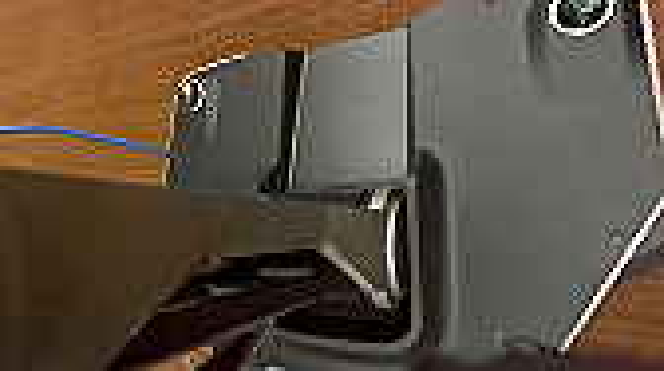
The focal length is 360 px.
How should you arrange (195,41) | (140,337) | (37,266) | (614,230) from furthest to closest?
(195,41) > (614,230) > (140,337) > (37,266)

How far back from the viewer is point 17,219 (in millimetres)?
100

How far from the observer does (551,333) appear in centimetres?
33.2

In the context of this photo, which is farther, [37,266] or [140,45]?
[140,45]

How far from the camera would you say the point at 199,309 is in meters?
0.194

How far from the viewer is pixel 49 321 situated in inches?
4.13

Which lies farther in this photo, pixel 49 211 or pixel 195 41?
pixel 195 41

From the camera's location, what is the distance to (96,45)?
1076 mm

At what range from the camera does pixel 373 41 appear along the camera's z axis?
0.523 m

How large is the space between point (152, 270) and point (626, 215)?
38.3 cm

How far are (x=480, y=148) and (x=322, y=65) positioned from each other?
0.280m

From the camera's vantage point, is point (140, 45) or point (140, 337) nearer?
point (140, 337)

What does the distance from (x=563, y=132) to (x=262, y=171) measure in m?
0.363

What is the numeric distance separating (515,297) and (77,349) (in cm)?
35.6

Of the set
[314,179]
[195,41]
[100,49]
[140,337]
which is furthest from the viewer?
[100,49]

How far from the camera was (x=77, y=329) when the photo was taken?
0.361 feet

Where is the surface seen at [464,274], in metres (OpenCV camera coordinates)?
(0.136, 0.092, 0.367)

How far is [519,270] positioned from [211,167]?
1.432ft

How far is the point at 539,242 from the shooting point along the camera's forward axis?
35.0 centimetres

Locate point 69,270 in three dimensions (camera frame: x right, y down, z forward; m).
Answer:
(-0.080, 0.026, 0.109)

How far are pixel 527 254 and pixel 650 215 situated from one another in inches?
4.09

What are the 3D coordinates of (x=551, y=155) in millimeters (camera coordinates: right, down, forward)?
(222, -30, 360)

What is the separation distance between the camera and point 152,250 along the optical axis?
0.444ft
